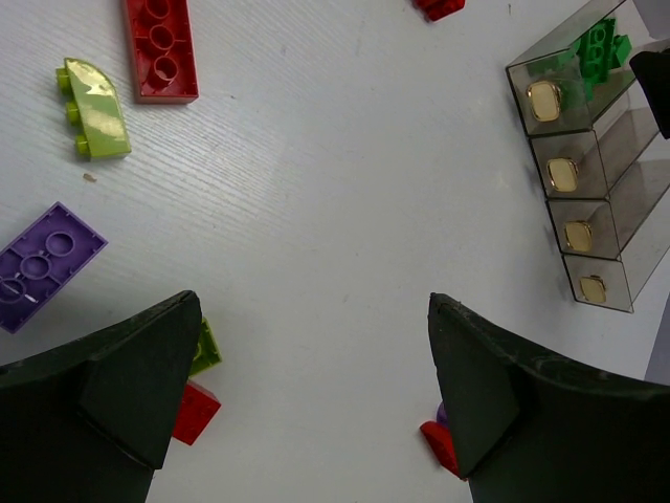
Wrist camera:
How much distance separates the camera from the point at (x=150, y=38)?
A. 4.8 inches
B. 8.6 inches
B.

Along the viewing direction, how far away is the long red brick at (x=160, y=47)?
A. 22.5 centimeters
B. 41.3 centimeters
A.

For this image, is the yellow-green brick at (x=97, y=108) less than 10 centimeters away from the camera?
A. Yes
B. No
B.

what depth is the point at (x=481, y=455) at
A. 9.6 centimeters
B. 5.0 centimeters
A.

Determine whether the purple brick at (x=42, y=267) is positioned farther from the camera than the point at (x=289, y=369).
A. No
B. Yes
A.

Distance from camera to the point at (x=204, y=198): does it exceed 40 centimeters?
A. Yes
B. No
B.

